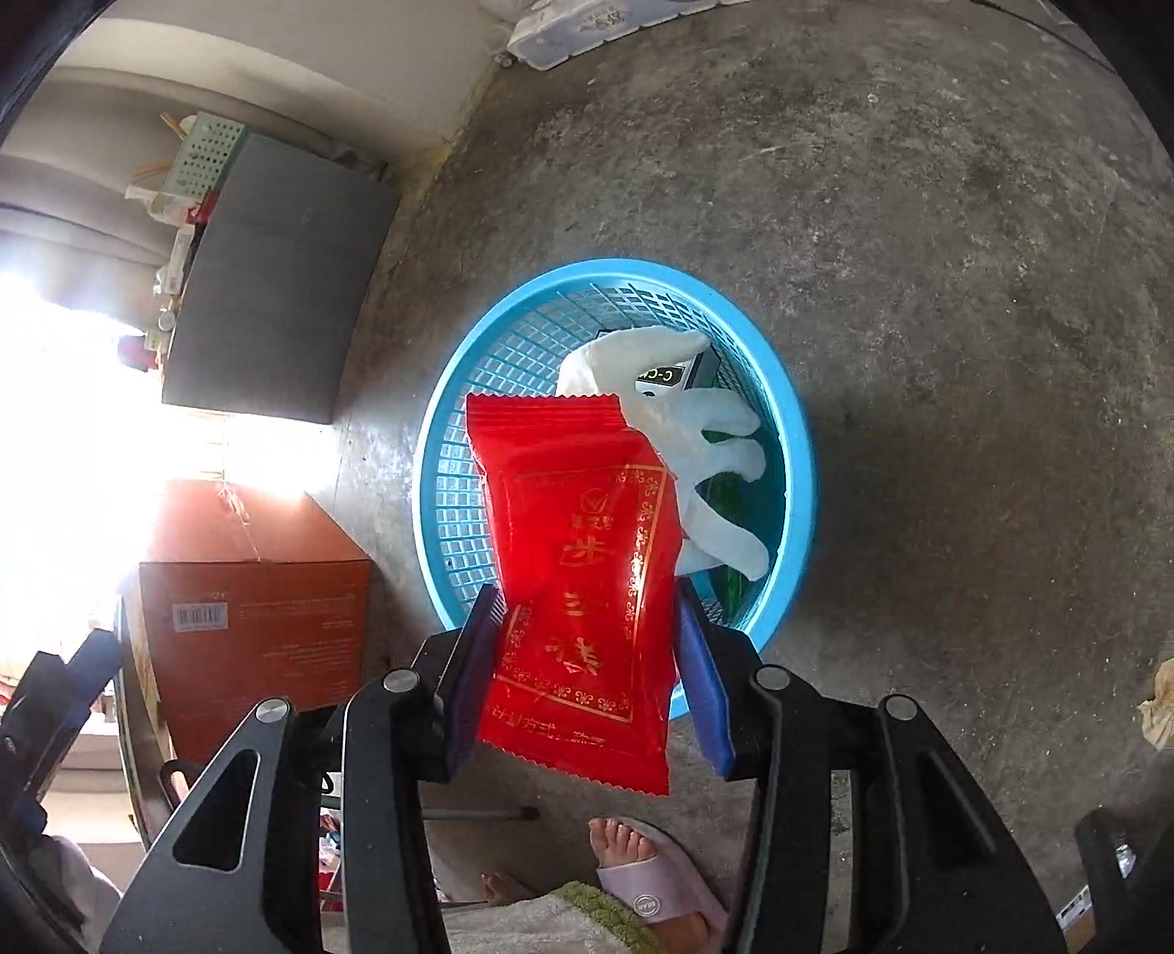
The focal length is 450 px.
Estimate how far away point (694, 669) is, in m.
0.090
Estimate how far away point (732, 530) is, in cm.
22.5
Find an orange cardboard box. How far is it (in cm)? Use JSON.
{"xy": [257, 622], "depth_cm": 57.5}
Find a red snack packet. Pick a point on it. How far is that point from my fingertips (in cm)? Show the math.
Where the fingertips would meet: pixel (586, 609), depth ≈ 12.9 cm
Red snack packet: pixel (587, 578), depth ≈ 11.2 cm
Forward = object depth - fingertip depth = 11.2 - 12.9 = -1.7 cm
Right of the fingertips ≈ 0.0 cm
Down from the fingertips ≈ -1.3 cm
Total distance = √(forward² + right² + down²) = √((-1.7)² + 0.0² + (-1.3)²) = 2.1 cm
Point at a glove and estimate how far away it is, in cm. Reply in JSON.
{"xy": [704, 439], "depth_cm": 22.8}
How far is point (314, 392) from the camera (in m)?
0.830
